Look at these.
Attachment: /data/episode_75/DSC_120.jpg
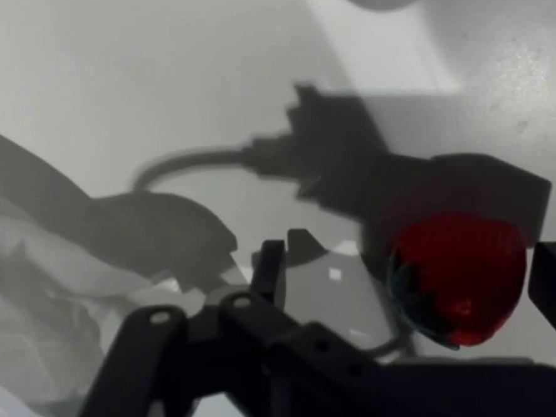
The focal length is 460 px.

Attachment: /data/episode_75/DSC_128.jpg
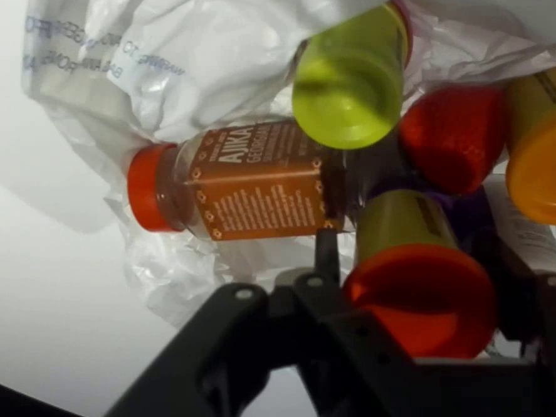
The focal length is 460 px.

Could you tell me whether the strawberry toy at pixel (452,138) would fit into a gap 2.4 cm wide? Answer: No.
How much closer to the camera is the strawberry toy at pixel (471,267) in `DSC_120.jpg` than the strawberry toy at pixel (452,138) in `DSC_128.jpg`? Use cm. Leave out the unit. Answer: 3.4
